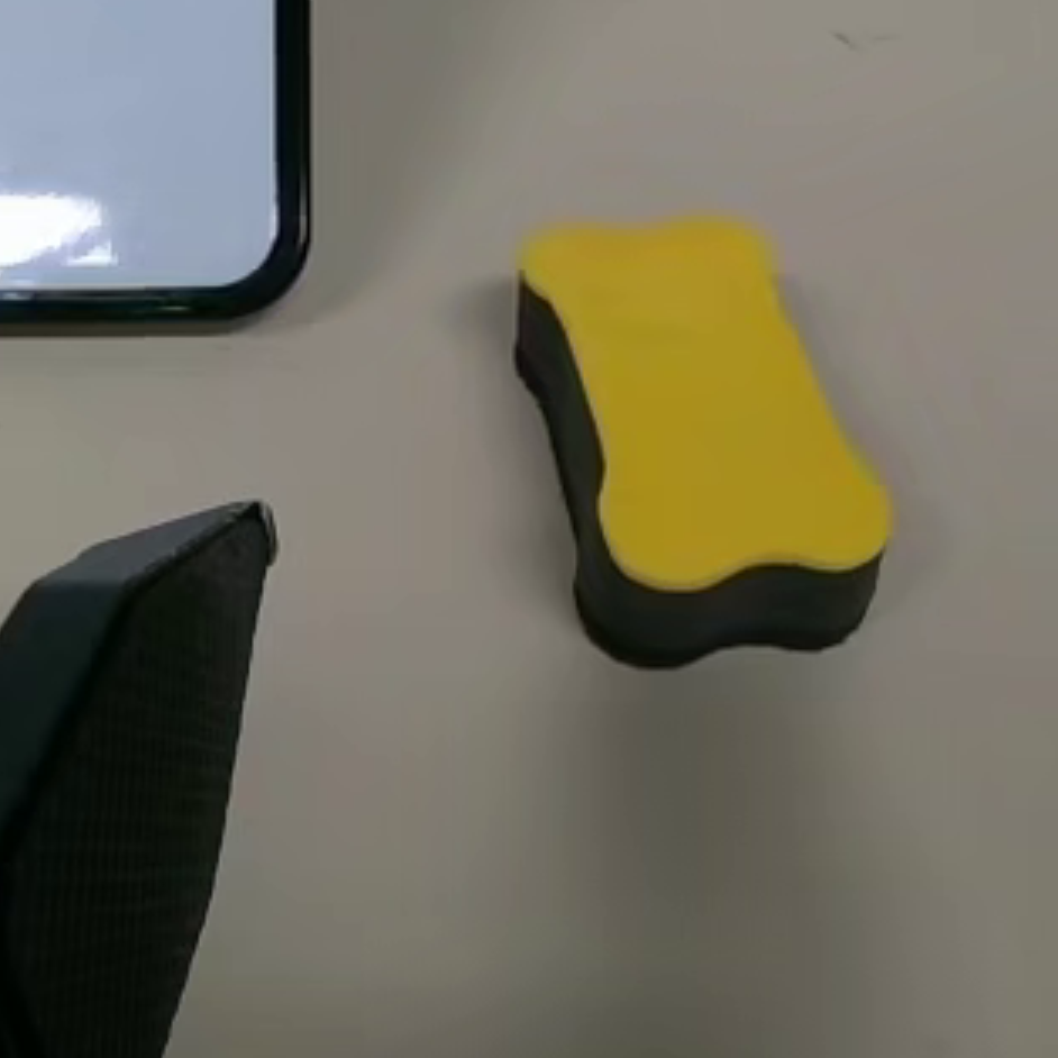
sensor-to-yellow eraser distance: 0.163 m
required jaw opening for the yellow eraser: 0.037 m
